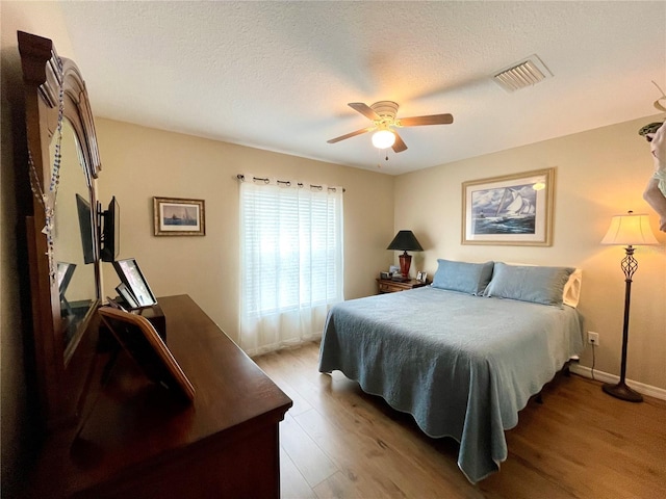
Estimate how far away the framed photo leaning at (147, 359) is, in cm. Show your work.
Opposite edges: (113, 307), (191, 402)
Physical size ≈ 32.0 cm
Size in the image = sqrt((191 - 113)^2 + (402 - 307)^2) = 123 px
Focal length ≈ 280 px
Depth = focal length * physical size / size in the image = 280 * 32.0 / 123 = 72.8 cm
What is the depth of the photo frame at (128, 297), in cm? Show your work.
Opposite edges: (118, 284), (134, 309)
Physical size ≈ 13.9 cm
Size in the image = sqrt((134 - 118)^2 + (309 - 284)^2) = 30 px
Depth = focal length * physical size / size in the image = 280 * 13.9 / 30 = 129.7 cm
